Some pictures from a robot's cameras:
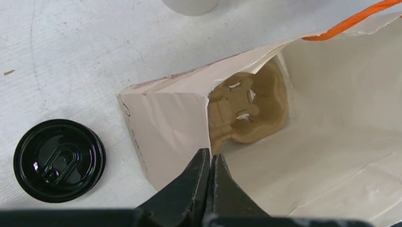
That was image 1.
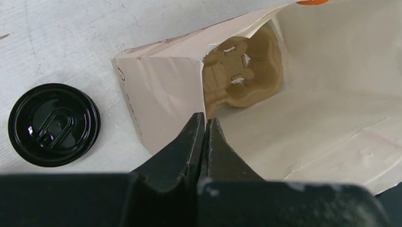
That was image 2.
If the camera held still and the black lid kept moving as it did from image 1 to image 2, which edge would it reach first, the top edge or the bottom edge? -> the top edge
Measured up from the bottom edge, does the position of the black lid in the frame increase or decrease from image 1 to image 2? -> increase
